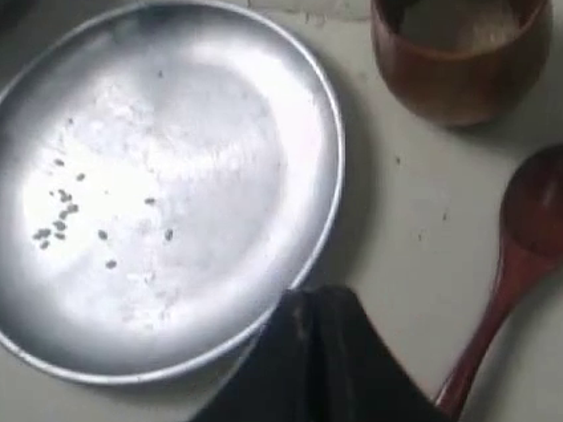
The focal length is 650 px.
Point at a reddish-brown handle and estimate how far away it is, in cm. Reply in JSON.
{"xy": [523, 267], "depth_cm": 26.8}
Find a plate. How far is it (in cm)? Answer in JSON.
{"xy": [154, 173], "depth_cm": 33.4}
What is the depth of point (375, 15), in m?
0.258
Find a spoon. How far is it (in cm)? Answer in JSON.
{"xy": [555, 203], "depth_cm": 27.0}
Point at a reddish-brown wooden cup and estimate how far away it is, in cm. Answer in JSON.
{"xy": [452, 88], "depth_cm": 25.8}
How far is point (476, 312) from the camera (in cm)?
27.7
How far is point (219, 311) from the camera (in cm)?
29.6
